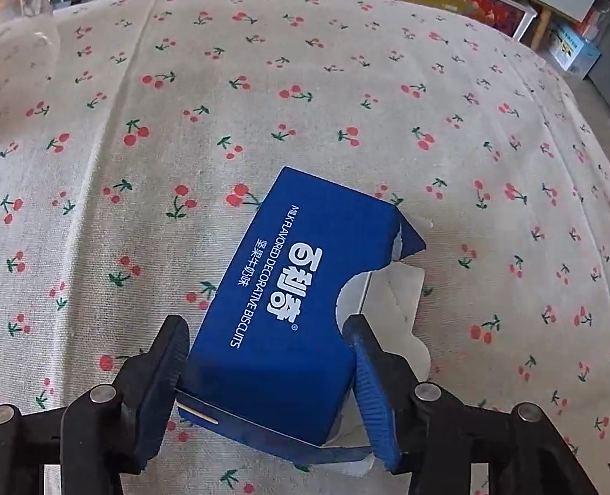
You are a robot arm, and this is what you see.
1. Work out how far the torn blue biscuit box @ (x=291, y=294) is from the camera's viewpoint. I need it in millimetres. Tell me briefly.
The torn blue biscuit box @ (x=291, y=294) sits 108 mm from the camera.
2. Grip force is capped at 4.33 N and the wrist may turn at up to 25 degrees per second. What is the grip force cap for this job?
The grip force is capped at 4.33 N.
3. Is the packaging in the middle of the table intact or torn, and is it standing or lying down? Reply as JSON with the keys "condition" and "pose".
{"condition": "torn", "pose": "lying down"}
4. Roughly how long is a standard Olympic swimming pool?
50 metres
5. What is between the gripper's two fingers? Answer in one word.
Box
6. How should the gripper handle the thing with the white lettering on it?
Squeeze it gently, since thin card crushes easily.
